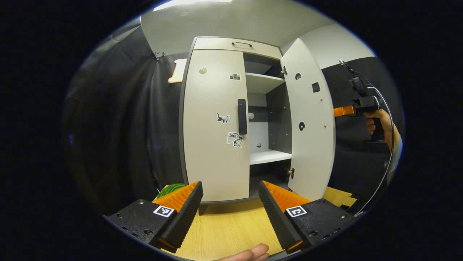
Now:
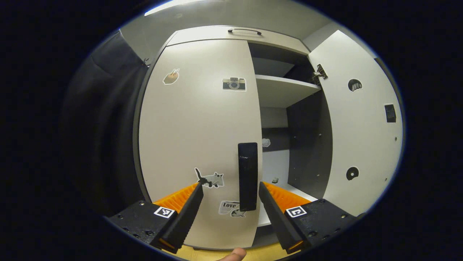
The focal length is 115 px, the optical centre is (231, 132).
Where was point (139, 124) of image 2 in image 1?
[182, 93]
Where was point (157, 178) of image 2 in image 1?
[192, 121]
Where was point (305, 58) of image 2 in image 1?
[278, 61]
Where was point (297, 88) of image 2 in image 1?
[271, 81]
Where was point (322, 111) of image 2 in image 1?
[285, 94]
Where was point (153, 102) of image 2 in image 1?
[192, 83]
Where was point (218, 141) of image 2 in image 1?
[227, 101]
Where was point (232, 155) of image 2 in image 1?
[233, 108]
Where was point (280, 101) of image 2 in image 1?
[260, 89]
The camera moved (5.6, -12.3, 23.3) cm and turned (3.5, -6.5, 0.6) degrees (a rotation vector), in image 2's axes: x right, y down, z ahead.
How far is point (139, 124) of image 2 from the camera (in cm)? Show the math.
In image 1: (182, 93)
Lens distortion: too large to triangulate
Depth: about 19.3 cm
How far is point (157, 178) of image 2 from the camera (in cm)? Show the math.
In image 1: (192, 121)
Lens distortion: too large to triangulate
Depth: about 18.5 cm
